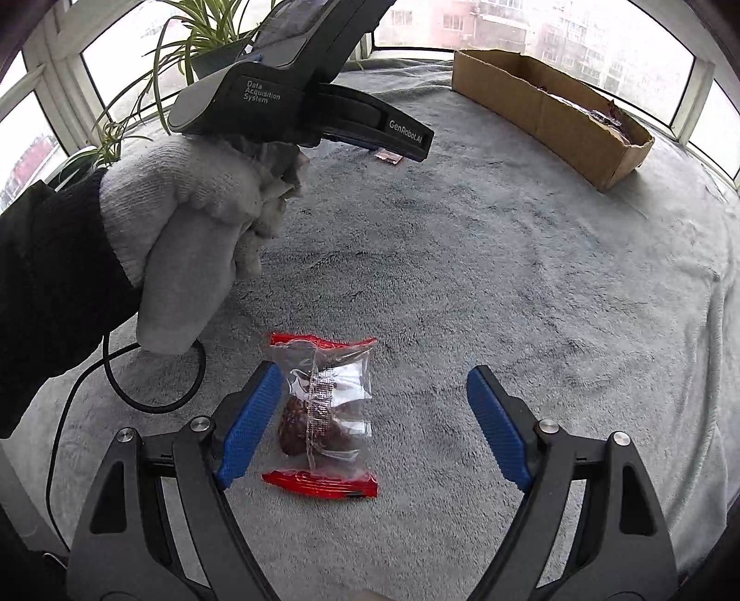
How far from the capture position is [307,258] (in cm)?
17.7

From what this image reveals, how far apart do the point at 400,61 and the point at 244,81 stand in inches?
17.75

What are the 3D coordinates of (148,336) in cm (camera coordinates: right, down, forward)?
(-10.6, 1.8, 10.6)

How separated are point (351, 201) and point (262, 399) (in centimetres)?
15.3

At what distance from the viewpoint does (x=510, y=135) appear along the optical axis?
24.3 centimetres

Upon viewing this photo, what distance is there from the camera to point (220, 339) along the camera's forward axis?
6.09 inches

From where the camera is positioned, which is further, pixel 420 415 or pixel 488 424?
pixel 420 415

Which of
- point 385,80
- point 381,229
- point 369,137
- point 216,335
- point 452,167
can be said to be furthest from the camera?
point 385,80

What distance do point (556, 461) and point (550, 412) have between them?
0.278 feet

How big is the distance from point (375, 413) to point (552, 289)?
0.13 m

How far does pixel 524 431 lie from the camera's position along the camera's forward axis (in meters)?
0.07

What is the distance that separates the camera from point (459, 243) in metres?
0.18

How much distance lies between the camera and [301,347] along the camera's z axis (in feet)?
0.46

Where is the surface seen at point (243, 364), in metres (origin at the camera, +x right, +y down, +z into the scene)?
(-0.071, 0.037, 0.147)

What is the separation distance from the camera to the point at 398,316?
0.510ft

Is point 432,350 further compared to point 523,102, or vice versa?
point 523,102

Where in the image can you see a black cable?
(159, 409)

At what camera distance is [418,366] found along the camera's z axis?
14.2 centimetres
